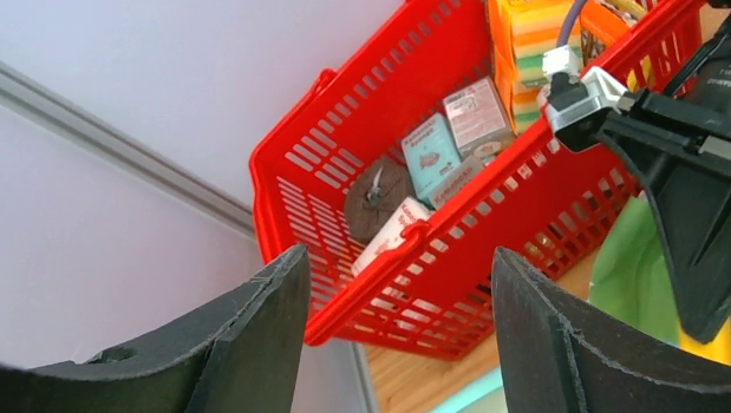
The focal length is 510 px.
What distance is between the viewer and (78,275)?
0.522m

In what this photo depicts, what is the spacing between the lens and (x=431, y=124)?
0.666 metres

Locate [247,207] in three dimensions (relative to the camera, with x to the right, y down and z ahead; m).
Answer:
(-0.175, 0.001, 0.782)

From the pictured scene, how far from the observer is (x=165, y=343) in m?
0.079

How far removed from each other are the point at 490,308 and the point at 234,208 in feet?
1.340

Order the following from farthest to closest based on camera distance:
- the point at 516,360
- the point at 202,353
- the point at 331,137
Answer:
the point at 331,137 → the point at 516,360 → the point at 202,353

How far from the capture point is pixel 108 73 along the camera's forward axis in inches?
24.12

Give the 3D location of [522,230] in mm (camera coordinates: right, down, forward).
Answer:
(146, 22, 465)

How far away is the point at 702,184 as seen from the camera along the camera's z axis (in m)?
0.238

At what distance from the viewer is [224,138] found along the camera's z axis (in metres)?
0.701

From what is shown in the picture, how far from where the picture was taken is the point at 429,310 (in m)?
0.504

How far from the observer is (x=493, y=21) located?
1.947ft

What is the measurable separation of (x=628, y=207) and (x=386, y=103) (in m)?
0.386

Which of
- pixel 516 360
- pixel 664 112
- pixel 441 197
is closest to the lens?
pixel 516 360

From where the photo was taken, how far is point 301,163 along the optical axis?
686 mm

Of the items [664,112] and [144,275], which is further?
[144,275]

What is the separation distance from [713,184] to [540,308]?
196 mm

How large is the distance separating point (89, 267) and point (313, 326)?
257 millimetres

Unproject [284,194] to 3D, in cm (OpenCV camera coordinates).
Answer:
(-9.8, -1.5, 63.6)

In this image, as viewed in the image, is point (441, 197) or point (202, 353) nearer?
point (202, 353)

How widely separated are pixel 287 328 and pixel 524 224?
0.380 meters

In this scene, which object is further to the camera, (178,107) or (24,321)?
(178,107)
